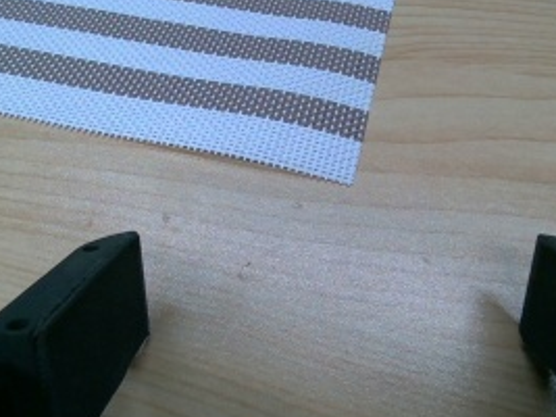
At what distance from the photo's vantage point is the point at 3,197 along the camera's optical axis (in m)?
0.120

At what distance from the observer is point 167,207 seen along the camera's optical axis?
0.116 metres

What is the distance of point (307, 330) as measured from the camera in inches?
3.89

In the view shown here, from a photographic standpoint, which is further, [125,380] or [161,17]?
[161,17]

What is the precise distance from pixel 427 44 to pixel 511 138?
0.042 meters

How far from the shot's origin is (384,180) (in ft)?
0.388

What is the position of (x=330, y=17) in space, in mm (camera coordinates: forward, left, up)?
(151, -17, 63)

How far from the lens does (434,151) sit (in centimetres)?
12.3

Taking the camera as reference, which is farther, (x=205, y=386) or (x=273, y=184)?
(x=273, y=184)

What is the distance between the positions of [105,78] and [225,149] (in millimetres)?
47

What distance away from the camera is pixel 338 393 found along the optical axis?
0.092m

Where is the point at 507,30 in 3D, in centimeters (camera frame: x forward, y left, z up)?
(14.7, -7.5, 5.8)

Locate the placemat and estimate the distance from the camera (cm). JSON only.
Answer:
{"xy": [111, 46], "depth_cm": 14.7}

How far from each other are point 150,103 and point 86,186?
31 millimetres

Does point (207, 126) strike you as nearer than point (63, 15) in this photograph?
Yes

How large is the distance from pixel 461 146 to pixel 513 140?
0.050 feet

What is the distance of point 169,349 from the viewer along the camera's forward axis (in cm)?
9.8

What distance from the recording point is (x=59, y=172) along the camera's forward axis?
123 mm
